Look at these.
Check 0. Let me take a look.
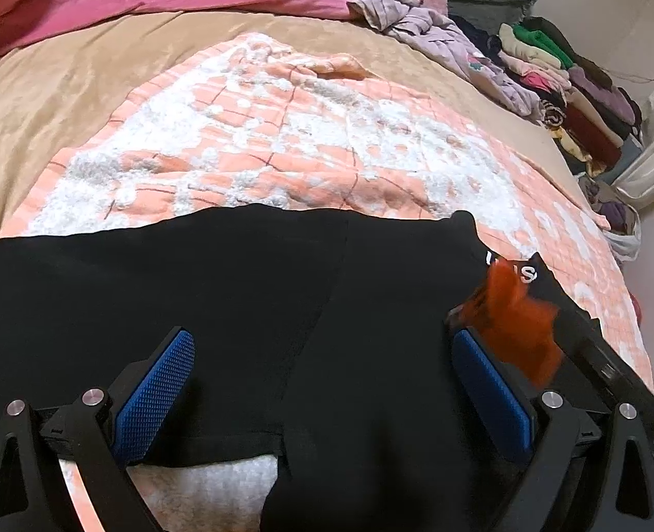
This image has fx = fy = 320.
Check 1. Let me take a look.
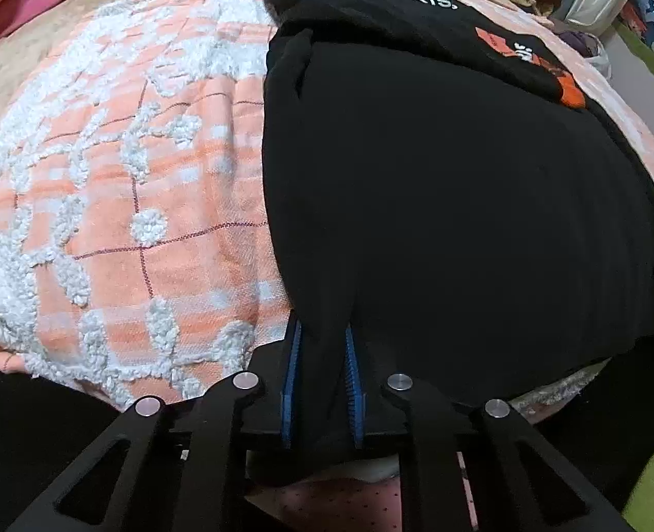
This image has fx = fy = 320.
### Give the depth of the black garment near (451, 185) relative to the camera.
The depth is 14.4cm.

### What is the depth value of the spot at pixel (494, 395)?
That's 12.6cm.

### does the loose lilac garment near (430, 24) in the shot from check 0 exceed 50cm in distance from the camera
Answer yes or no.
Yes

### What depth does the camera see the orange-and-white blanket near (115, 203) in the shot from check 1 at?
Around 12.0cm.

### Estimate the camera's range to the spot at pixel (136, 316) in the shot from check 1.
Somewhere near 11.2cm.

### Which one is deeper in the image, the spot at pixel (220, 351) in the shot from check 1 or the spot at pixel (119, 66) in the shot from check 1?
The spot at pixel (119, 66) in the shot from check 1 is the more distant one.

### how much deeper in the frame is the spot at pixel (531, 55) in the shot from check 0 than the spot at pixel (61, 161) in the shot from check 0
93.0cm more distance.

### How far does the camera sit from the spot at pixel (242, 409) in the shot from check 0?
I'd estimate 14.0cm.

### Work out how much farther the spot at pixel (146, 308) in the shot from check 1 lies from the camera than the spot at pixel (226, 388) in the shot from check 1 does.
The spot at pixel (146, 308) in the shot from check 1 is 4.1cm farther back.

